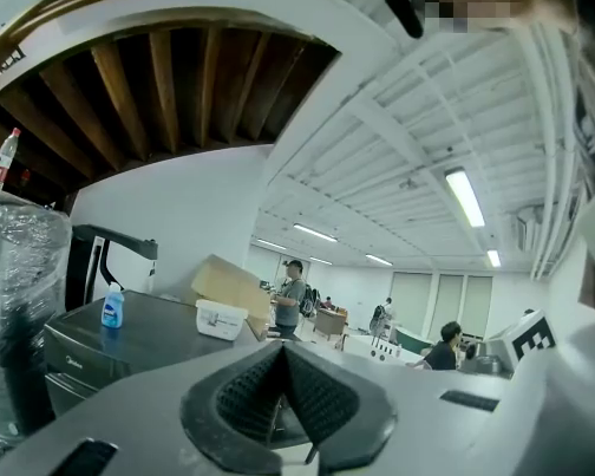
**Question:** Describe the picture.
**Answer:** A wide-angle view past a black gripper shows a white-walled room with people in the background, a dark appliance with a bottle and a tub on top, and wooden stairs overhead.

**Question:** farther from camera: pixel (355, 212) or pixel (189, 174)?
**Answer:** pixel (355, 212)

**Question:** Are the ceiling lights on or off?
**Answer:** on

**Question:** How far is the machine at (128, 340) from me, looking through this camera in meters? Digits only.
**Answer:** 0.26

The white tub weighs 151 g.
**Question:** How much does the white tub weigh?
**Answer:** The white tub weighs 151 g.

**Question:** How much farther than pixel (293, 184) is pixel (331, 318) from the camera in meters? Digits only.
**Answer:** 1.63

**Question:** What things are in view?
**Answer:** blue bottle, white tub, cardboard, black appliance, wooden stairs, people, ceiling lights, gripper

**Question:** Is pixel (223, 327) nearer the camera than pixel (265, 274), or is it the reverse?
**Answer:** pixel (223, 327)

